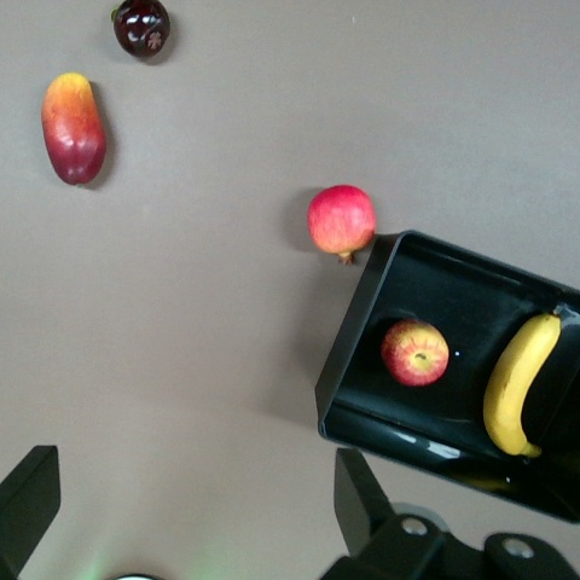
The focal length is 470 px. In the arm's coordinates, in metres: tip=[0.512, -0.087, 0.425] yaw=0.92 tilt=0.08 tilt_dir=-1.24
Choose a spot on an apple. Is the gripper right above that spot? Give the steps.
Apple: at (415, 353)
Where the gripper would land: (233, 291)
Gap right in the image ≈ 0.207 m
Gap up in the image ≈ -0.064 m
Image right, in the arm's axes = (cos(yaw), sin(yaw)) = (cos(0.92), sin(0.92)) = (0.606, 0.796)
Image up, in the arm's axes = (-sin(yaw), cos(yaw)) = (-0.796, 0.606)
Move = gap right × image right + gap up × image up = 0.207 × (0.606, 0.796) + (-0.064) × (-0.796, 0.606) = (0.176, 0.126) m
New position = tip + move = (0.512, -0.087) + (0.176, 0.126) = (0.688, 0.039) m
Length of the move = √(0.176² + 0.126²) = 0.216 m
Lined up (within 0.02 m)? 0.216 ≥ 0.02, so no
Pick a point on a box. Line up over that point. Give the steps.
Box: at (351, 351)
Where the gripper would land: (233, 291)
Gap right in the image ≈ 0.128 m
Gap up in the image ≈ -0.051 m
Image right, in the arm's axes = (cos(yaw), sin(yaw)) = (cos(0.92), sin(0.92)) = (0.606, 0.796)
Image up, in the arm's axes = (-sin(yaw), cos(yaw)) = (-0.796, 0.606)
Move = gap right × image right + gap up × image up = 0.128 × (0.606, 0.796) + (-0.051) × (-0.796, 0.606) = (0.118, 0.071) m
New position = tip + move = (0.512, -0.087) + (0.118, 0.071) = (0.630, -0.016) m
Length of the move = √(0.118² + 0.071²) = 0.138 m
Already lined up (within 0.02 m)? 0.138 ≥ 0.02, so no
